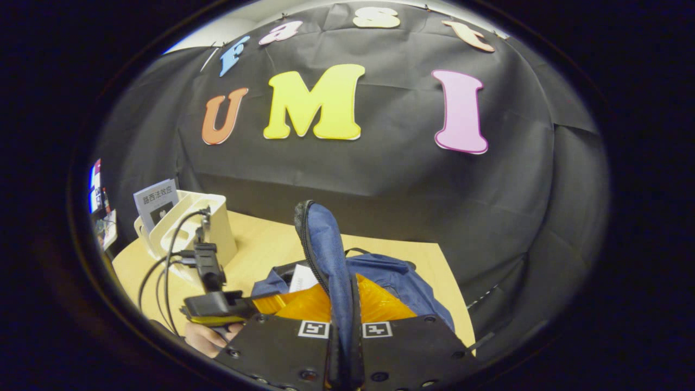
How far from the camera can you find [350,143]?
0.486 meters

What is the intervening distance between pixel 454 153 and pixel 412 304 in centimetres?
43.9

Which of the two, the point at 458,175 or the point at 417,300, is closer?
the point at 417,300

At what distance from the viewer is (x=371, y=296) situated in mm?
107

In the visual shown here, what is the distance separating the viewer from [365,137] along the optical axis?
0.467 meters

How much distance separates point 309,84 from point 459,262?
2.850ft

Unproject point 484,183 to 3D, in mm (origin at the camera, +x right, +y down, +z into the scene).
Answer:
(416, -95, 404)

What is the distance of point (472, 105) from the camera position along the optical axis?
12.40 inches

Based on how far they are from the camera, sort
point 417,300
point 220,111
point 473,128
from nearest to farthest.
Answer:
1. point 417,300
2. point 473,128
3. point 220,111

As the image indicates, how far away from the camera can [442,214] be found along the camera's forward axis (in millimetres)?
499

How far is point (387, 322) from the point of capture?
0.068m

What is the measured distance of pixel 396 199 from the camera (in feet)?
1.684

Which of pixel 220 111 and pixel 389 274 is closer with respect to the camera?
pixel 389 274

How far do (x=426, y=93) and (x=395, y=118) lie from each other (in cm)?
13.9

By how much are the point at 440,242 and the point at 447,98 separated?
1.726 feet

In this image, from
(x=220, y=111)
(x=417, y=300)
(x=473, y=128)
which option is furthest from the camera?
(x=220, y=111)

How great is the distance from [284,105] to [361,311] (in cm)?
66.2

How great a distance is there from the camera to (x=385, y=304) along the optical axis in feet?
0.307

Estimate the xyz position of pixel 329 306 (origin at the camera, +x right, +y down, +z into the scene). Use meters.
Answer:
(-0.009, 0.065, 0.095)

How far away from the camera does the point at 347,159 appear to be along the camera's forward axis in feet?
1.656

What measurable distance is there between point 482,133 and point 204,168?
112.1 cm

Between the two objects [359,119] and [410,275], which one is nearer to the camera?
[410,275]

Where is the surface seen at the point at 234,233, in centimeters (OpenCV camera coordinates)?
(-40.4, 8.9, 56.5)
